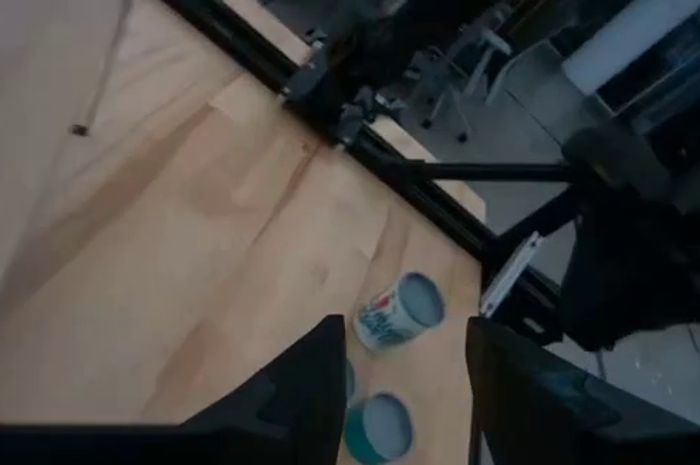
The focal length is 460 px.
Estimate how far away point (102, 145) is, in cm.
44.1
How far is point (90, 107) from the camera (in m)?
0.452
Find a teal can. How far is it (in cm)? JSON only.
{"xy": [378, 433], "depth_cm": 43.3}
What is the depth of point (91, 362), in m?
0.339
